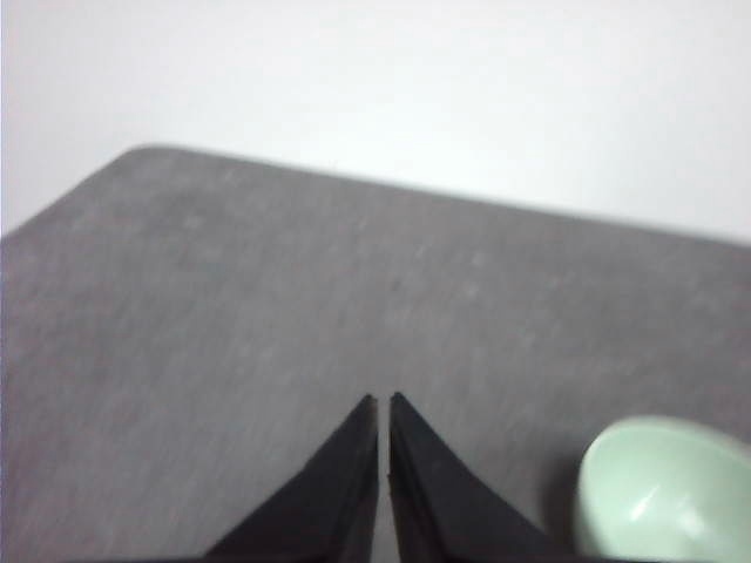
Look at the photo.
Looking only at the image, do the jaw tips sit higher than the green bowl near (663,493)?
Yes
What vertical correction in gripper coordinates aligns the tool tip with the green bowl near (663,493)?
Down by 6.2 in
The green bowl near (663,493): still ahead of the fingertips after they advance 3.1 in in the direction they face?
Yes
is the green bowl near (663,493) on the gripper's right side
Yes
